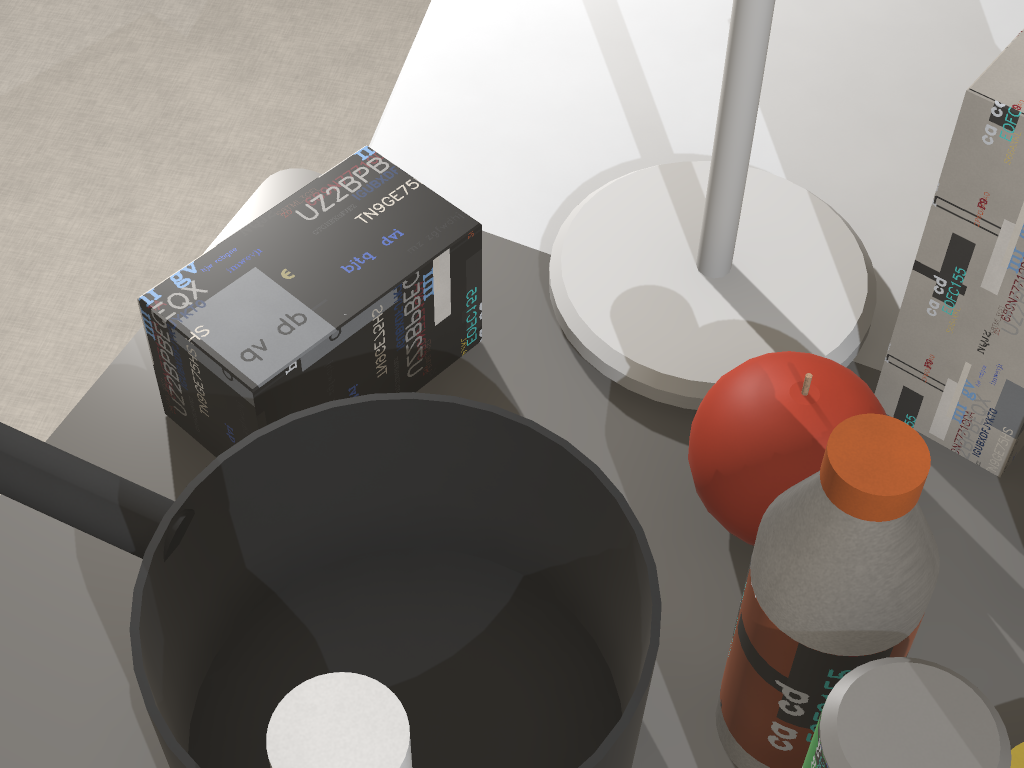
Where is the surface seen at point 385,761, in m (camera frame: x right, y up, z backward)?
(-0.026, -0.078, -0.332)

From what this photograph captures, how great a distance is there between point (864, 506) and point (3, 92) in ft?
5.32

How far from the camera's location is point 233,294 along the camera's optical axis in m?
0.63

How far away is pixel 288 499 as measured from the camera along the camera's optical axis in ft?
1.93

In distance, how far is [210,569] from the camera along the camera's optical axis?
574 mm

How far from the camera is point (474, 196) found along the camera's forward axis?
2.526 feet

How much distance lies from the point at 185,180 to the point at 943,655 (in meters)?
1.33

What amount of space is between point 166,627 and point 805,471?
0.773 ft

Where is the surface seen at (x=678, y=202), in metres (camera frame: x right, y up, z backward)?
(0.077, 0.084, -0.743)

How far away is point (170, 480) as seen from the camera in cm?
66.0

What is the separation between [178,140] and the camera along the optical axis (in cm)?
182.9

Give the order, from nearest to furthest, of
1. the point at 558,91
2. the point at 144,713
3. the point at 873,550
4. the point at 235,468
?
1. the point at 873,550
2. the point at 235,468
3. the point at 144,713
4. the point at 558,91

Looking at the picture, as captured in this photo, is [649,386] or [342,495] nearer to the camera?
[342,495]

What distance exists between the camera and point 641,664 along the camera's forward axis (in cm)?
53.6

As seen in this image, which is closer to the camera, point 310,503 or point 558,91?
point 310,503

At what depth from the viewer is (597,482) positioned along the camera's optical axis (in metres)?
0.55

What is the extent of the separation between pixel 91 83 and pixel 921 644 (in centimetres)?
150.1
